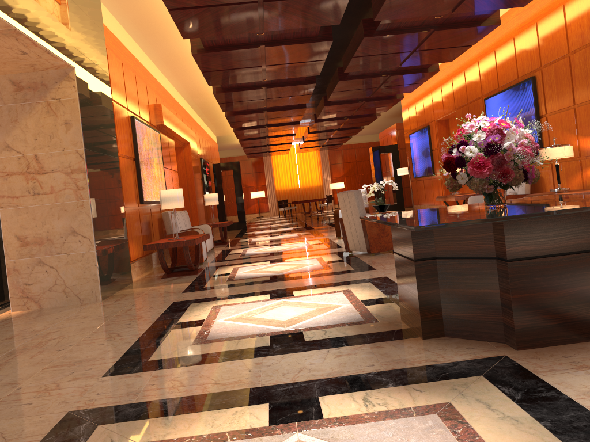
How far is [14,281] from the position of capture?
5.90m

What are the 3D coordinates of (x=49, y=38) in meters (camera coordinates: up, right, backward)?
(1.67, -2.53, -5.27)

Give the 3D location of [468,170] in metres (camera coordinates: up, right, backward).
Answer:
(0.19, 1.09, -3.20)

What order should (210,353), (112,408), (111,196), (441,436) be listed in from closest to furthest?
(441,436) → (112,408) → (210,353) → (111,196)

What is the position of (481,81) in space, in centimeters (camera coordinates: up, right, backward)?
(255, 400, -1092)

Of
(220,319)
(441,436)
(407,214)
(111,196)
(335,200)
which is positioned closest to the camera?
(441,436)

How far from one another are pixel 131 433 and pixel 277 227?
1501cm

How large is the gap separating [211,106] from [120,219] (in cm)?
1001

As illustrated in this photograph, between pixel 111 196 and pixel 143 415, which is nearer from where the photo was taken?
pixel 143 415

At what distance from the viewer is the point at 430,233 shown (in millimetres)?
3142

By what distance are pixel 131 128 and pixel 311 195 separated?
73.2 ft

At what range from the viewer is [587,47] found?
24.1ft

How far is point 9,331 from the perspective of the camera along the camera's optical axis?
4811 mm

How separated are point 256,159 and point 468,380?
2822cm

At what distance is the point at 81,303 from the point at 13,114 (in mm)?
2328

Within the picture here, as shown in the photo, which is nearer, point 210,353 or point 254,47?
point 210,353

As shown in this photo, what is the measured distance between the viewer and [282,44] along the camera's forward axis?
25.5 feet

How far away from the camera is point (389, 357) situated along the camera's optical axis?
2.89 meters

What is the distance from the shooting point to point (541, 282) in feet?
9.08

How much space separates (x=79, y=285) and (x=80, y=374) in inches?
117

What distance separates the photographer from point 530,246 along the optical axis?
2764mm

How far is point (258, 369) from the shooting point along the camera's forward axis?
293 cm

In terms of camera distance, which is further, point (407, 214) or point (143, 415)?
point (407, 214)
